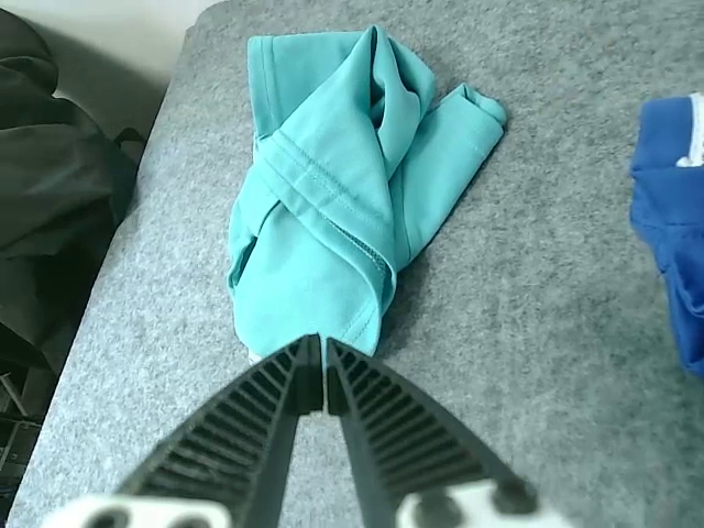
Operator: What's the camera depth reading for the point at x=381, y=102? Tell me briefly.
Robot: 272 millimeters.
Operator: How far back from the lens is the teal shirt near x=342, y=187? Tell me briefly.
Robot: Roughly 258 millimeters from the viewpoint.
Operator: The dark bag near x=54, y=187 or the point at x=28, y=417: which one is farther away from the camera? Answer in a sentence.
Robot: I'd go with the point at x=28, y=417.
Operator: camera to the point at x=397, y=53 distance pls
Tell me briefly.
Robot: Looks like 278 millimeters.
